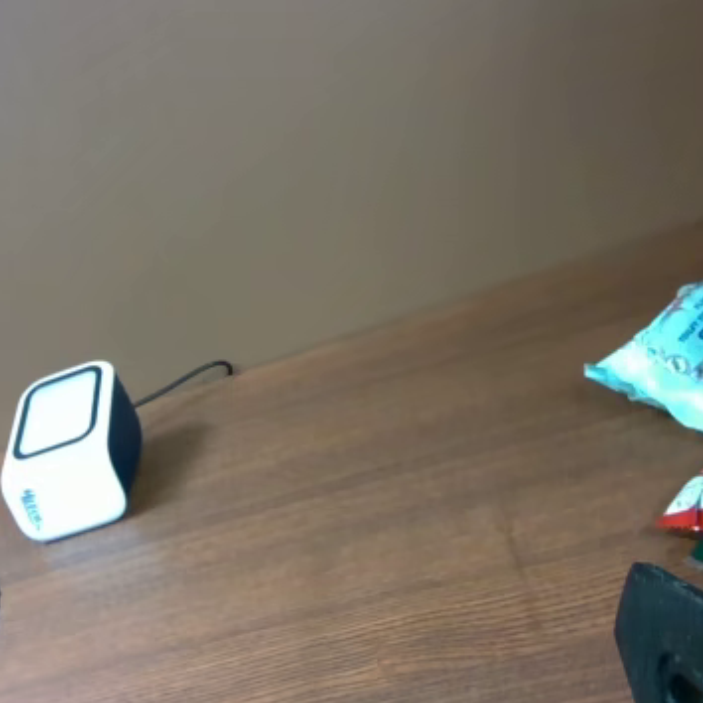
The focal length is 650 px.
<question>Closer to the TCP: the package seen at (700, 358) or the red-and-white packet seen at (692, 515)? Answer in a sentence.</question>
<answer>It would be the red-and-white packet.</answer>
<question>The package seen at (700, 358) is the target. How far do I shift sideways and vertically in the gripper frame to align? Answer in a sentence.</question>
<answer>It's 22.5 cm to the right and 8.4 cm down in the gripper's frame.</answer>
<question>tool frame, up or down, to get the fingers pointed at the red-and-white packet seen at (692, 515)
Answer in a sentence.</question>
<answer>You'd move down.</answer>
